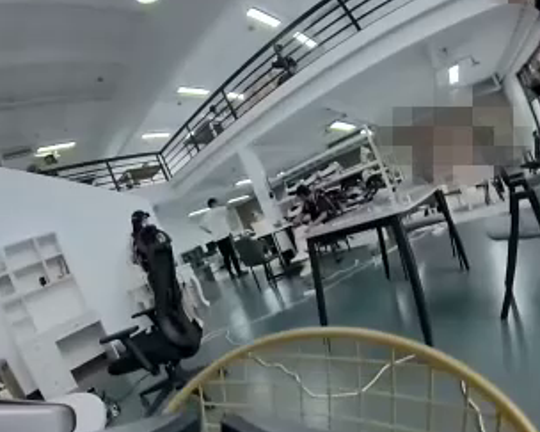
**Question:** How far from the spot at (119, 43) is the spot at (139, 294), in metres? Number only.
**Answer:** 4.66

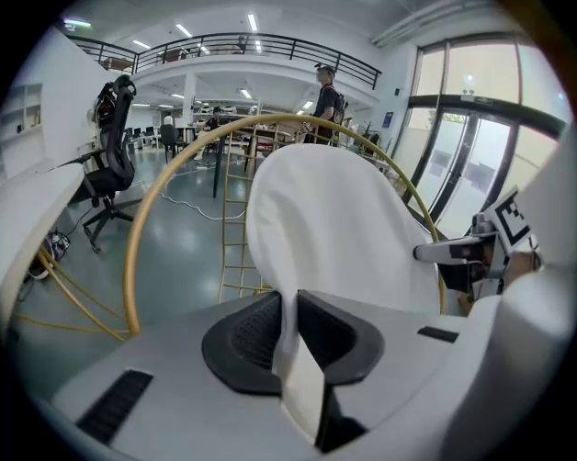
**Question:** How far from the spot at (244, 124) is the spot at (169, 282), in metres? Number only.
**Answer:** 0.78

